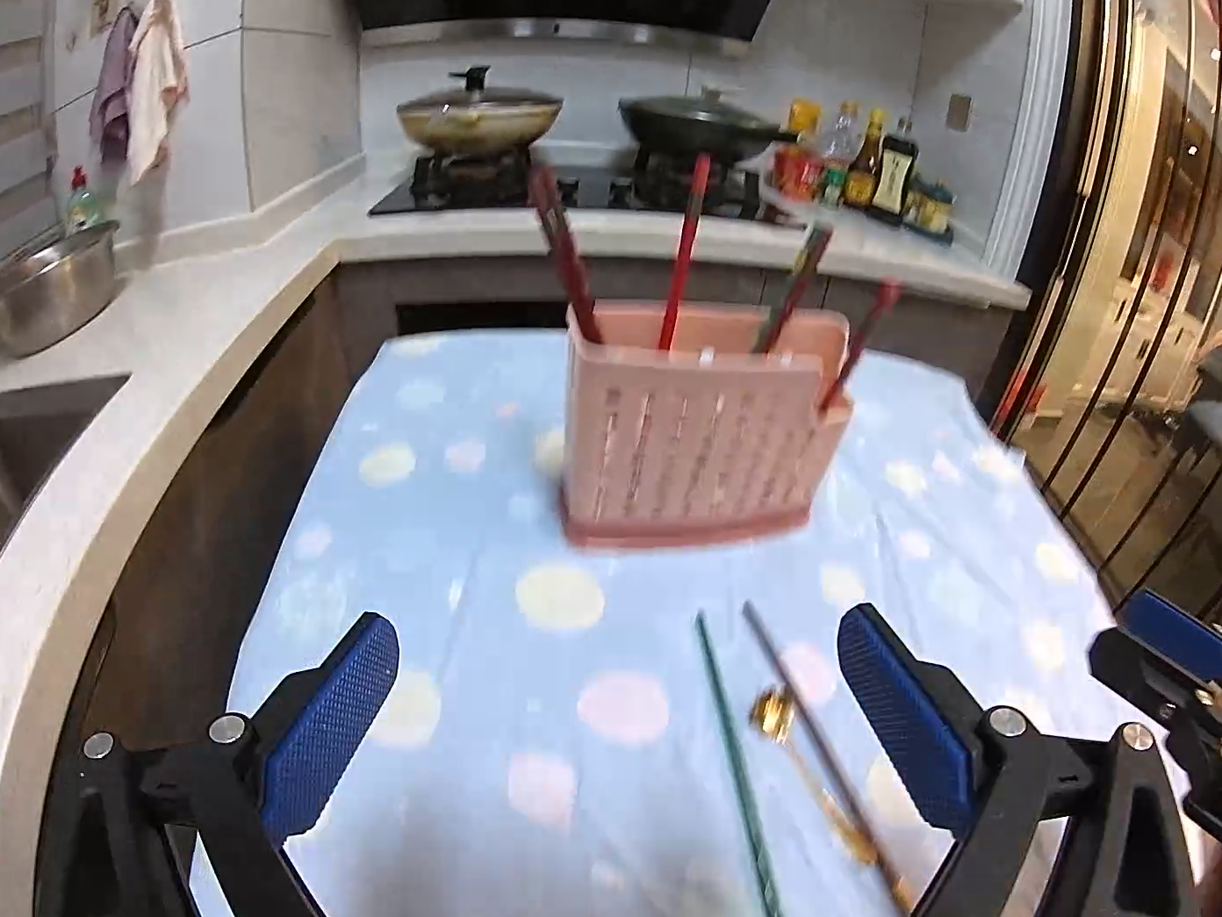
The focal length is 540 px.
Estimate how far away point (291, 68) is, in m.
0.63
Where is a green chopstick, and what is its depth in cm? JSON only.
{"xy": [765, 887], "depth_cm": 19.0}
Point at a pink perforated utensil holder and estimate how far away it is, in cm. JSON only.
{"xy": [697, 443], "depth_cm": 30.7}
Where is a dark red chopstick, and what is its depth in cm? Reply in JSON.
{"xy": [887, 292], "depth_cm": 21.5}
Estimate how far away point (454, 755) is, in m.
0.23
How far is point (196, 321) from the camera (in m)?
0.46
